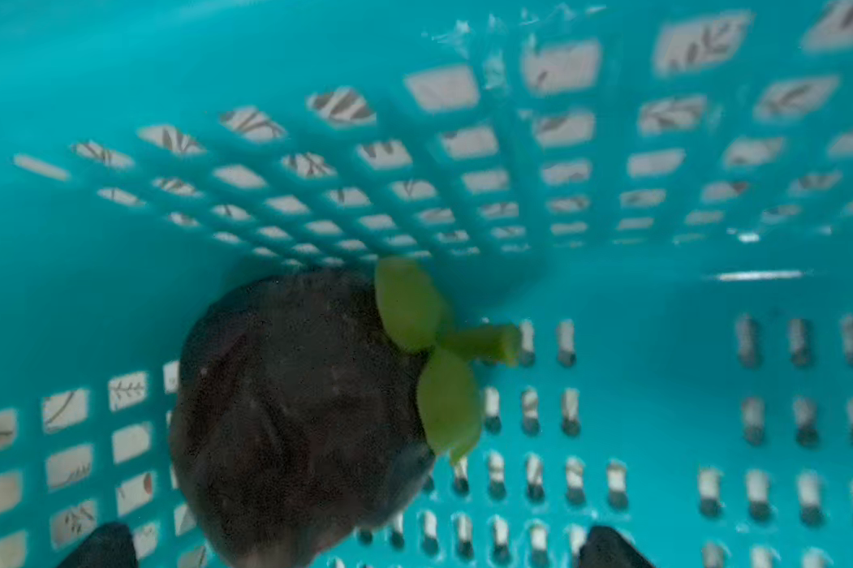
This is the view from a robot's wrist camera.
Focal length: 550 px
The gap between the jaw tips and the teal perforated basket @ (246, 2) is about 87 mm.
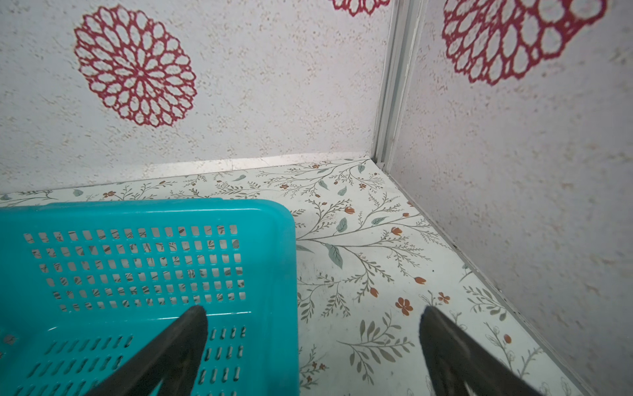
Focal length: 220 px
The gap between the jaw tips and the teal basket @ (106, 268) is about 193 mm.
